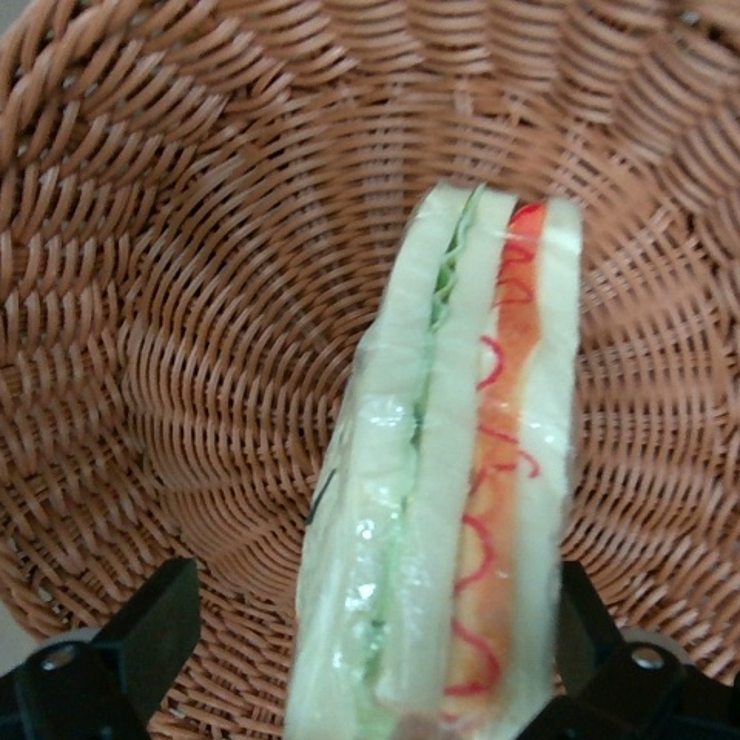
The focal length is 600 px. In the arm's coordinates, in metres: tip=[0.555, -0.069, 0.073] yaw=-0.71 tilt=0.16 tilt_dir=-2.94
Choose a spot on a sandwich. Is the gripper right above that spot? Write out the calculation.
Sandwich: pixel (450, 461)
Going straight down, the gripper lands at: (405, 473)
Error right in the picture ≈ 0.020 m
Error up in the picture ≈ 0.042 m
Picture right, in the arm's axes = (cos(yaw), sin(yaw)) = (cos(-0.71), sin(-0.71)) = (0.758, -0.652)
Picture up, in the arm's axes = (-sin(yaw), cos(yaw)) = (0.652, 0.758)
Move = error right · picture right + error up · picture up = 0.020 · (0.758, -0.652) + 0.042 · (0.652, 0.758) = (0.043, 0.019) m
New position = tip + move = (0.555, -0.069) + (0.043, 0.019) = (0.598, -0.050) m
Distance to move = √(0.043² + 0.019²) = 0.047 m
Lined up (within 0.02 m)? 0.047 ≥ 0.02, so no
